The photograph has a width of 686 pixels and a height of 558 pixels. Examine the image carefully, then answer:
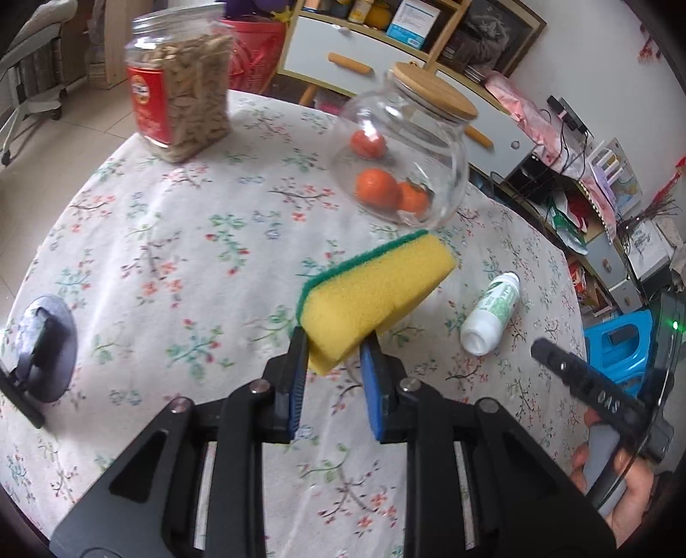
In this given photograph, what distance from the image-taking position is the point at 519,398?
204 mm

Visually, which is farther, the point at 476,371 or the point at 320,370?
the point at 476,371

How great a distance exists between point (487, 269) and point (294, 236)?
22.1cm

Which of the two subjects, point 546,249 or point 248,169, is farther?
point 546,249

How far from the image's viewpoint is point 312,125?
285 mm

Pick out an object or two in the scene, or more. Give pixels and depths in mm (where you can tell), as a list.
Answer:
- yellow sponge (373, 296): 113 mm
- blue stool (622, 348)

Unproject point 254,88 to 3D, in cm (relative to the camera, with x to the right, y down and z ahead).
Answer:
(-25.9, -59.7, 68.9)

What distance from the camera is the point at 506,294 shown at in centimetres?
21.1

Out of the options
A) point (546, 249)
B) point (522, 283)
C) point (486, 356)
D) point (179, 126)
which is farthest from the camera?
point (546, 249)

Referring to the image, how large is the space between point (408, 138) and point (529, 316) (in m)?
0.265

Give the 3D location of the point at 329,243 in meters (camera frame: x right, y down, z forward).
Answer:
(-0.003, -0.022, 0.210)

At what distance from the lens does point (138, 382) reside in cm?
11.9

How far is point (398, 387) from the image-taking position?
7.7cm

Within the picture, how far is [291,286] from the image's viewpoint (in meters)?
0.183

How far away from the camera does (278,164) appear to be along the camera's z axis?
9.30 inches

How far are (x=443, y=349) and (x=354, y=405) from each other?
90 mm

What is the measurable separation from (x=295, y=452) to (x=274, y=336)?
0.250 feet

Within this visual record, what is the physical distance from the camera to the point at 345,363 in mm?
169
